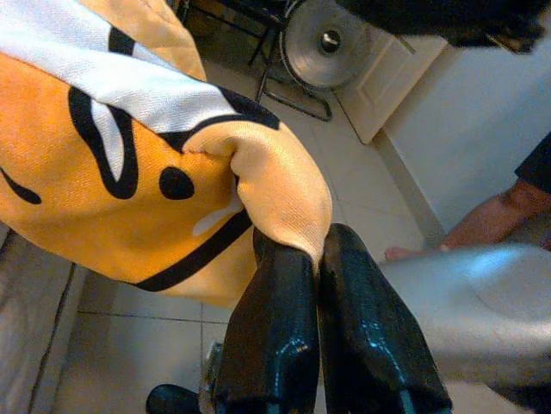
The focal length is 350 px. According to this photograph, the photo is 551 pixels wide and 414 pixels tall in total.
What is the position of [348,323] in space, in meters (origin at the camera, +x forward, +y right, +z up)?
(0.063, 0.013, -0.020)

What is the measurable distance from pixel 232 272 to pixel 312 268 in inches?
1.78

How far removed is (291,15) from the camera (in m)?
1.135

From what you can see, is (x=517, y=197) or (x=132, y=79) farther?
(x=517, y=197)

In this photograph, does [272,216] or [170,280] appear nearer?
[272,216]

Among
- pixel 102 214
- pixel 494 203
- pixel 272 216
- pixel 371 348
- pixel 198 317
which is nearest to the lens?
pixel 371 348

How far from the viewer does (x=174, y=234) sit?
0.111 metres

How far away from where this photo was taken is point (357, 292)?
0.219 feet

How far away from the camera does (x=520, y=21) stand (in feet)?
0.430

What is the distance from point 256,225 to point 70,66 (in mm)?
65

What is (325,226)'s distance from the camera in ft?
0.275

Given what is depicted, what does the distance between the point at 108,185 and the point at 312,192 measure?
0.191 ft

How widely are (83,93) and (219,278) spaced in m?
0.067

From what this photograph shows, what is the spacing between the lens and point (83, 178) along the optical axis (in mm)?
99

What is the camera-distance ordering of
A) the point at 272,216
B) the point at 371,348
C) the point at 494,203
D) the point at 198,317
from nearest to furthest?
the point at 371,348
the point at 272,216
the point at 198,317
the point at 494,203

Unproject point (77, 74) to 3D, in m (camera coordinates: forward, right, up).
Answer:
(0.092, -0.052, 0.035)

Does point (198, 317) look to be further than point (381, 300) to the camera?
Yes

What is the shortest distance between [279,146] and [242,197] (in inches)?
0.63

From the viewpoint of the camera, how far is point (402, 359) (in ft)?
0.189

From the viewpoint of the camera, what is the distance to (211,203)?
10.1 centimetres

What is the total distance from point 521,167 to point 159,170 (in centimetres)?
105.5

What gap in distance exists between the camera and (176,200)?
9.8cm

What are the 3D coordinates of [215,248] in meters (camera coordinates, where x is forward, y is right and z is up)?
(0.113, -0.020, -0.013)
